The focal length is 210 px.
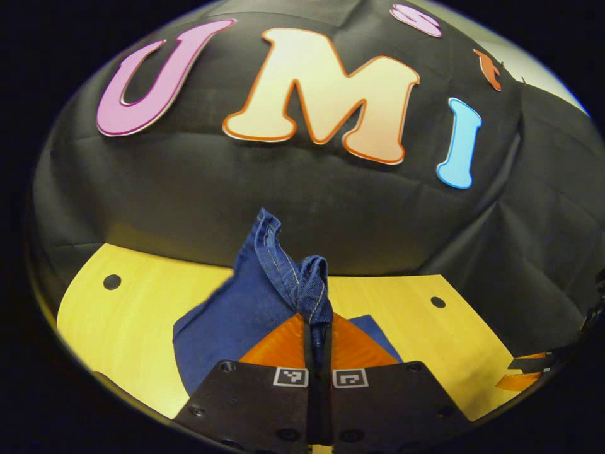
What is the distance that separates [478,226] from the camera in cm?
45.8

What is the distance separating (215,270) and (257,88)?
0.432m

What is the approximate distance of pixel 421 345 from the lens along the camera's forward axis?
1.021 feet

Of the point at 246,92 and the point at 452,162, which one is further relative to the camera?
the point at 452,162

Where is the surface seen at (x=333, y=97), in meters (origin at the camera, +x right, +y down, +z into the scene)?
(0.046, -0.253, 0.276)

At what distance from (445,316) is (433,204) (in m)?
0.341

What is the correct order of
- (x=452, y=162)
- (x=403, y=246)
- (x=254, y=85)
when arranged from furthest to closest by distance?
(x=403, y=246) → (x=452, y=162) → (x=254, y=85)

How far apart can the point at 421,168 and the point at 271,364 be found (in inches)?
17.69

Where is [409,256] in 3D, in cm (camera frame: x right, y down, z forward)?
(28.9, 9.0, 48.4)

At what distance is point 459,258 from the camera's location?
50.3 centimetres

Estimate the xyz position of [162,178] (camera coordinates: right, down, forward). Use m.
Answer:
(-0.280, -0.108, 0.318)

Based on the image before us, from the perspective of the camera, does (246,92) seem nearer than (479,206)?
Yes

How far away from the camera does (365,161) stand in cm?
34.9

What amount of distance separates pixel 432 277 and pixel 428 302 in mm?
143

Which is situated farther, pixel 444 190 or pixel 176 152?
pixel 444 190

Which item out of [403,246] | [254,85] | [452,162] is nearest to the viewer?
[254,85]

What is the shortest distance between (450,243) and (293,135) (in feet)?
1.788

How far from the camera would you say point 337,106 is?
287mm

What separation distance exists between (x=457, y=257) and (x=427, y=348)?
0.361 metres

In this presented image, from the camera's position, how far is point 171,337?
24.3 cm

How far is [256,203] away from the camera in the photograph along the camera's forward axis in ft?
1.230

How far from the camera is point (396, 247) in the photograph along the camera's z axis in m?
0.463

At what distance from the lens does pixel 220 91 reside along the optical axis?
243 mm
